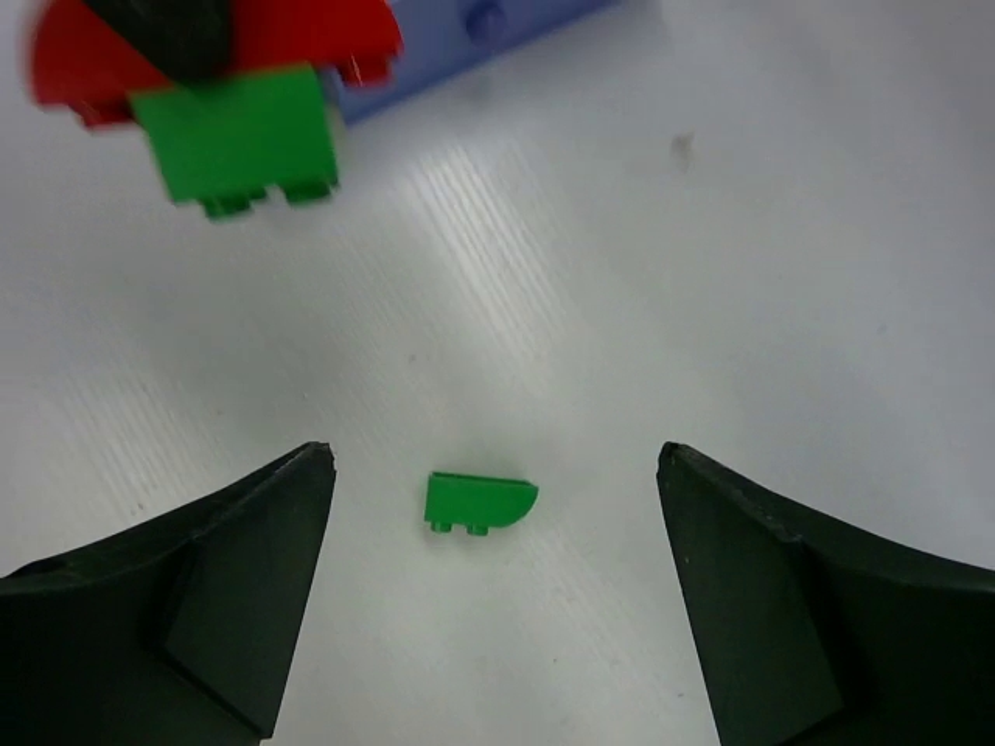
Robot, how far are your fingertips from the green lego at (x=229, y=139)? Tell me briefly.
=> From the end effector fingertips to the green lego at (x=229, y=139) it is 3.5 inches.
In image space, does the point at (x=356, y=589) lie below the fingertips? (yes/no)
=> Yes.
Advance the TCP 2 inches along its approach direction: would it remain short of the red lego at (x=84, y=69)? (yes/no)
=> No.
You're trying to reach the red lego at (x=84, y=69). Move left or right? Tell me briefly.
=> For alignment with the red lego at (x=84, y=69), the direction of travel is left.
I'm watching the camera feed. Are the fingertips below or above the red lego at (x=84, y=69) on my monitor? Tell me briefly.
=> The fingertips appear below the red lego at (x=84, y=69) in the picture.
